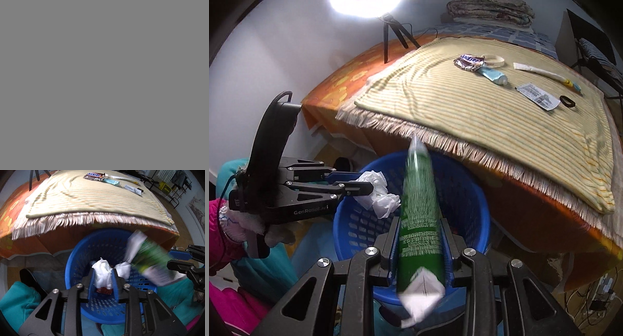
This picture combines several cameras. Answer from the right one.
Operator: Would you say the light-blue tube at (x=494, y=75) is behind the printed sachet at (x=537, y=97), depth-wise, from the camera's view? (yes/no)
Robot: yes
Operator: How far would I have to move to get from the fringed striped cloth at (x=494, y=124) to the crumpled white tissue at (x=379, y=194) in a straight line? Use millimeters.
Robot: 186 mm
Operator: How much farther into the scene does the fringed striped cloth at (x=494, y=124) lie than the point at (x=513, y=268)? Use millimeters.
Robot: 134 mm
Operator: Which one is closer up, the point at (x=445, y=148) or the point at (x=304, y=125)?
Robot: the point at (x=445, y=148)
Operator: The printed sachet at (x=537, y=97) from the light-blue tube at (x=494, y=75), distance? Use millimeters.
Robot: 95 mm
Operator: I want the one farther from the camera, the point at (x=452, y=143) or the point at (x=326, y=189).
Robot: the point at (x=452, y=143)
